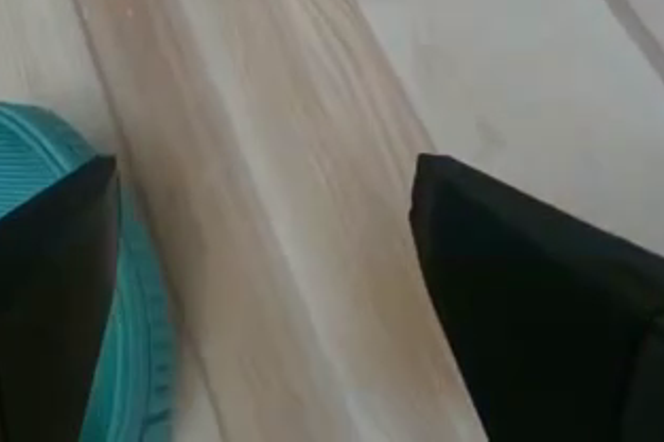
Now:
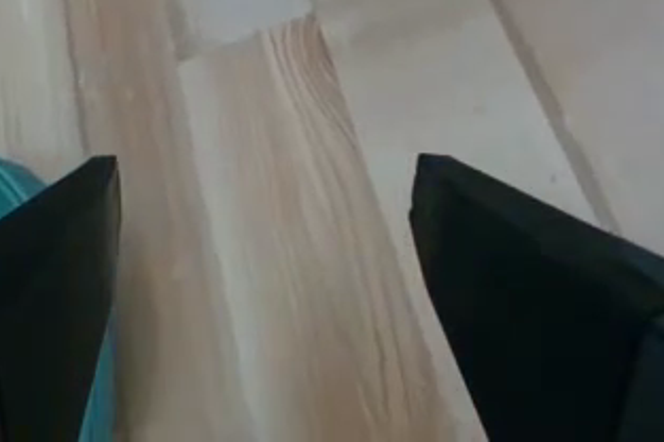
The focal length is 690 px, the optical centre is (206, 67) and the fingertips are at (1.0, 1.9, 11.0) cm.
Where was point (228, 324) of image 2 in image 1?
[264, 215]
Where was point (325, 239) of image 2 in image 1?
[342, 111]
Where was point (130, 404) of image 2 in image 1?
[187, 307]
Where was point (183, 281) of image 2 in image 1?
[216, 184]
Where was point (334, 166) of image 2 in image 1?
[338, 34]
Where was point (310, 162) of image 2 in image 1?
[314, 35]
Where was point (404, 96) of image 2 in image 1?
out of view
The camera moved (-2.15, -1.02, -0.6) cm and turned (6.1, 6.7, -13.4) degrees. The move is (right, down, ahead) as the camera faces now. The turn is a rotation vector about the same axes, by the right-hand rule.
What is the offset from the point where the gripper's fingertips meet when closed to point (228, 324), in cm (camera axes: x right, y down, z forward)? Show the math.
In image 1: (264, 215)
Lens distortion: small
Without the rotation = (264, 215) rotated by (-6.1, -6.7, 13.4) degrees = (139, 294)
Disparity in x = 139 − 228 = -89 px
Pixels from centre = 139 − 206 = -67 px
Depth = (focal length × move right − pixels from centre × move ahead) / disparity = (690 × (-2.15) − (-67) × (-0.6)) / (-89) = (-1483.5 − 40.2) / (-89) = -1523.7 / (-89) = 17.1 cm
Right of the camera = (x − centre x) × depth / focal length = (228 − 206) × 17.1 / 690 = 0.5 cm
Down from the camera = (y − centre y) × depth / focal length = (324 − 67) × 17.1 / 690 = 6.4 cm
From the fingertips = (right, down, depth) − fingertips = (0.5, 6.4, 17.1) − (1.0, 1.9, 11.0) = (-0.5, 4.5, 6.1) cm
Would the fingertips close on that exact spot? no
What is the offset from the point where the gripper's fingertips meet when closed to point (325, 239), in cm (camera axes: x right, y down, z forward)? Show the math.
In image 1: (342, 111)
Lens distortion: small
Without the rotation = (342, 111) rotated by (-6.1, -6.7, 13.4) degrees = (239, 205)
Disparity in x = 239 − 325 = -86 px
Pixels from centre = 239 − 206 = 33 px
Depth = (focal length × move right − pixels from centre × move ahead) / disparity = (690 × (-2.15) − 33 × (-0.6)) / (-86) = (-1483.5 − (-19.8)) / (-86) = -1463.7 / (-86) = 17.0 cm
Right of the camera = (x − centre x) × depth / focal length = (325 − 206) × 17.0 / 690 = 2.9 cm
Down from the camera = (y − centre y) × depth / focal length = (239 − 67) × 17.0 / 690 = 4.2 cm
From the fingertips = (right, down, depth) − fingertips = (2.9, 4.2, 17.0) − (1.0, 1.9, 11.0) = (1.9, 2.3, 6.0) cm
Would the fingertips close on that exact spot? no
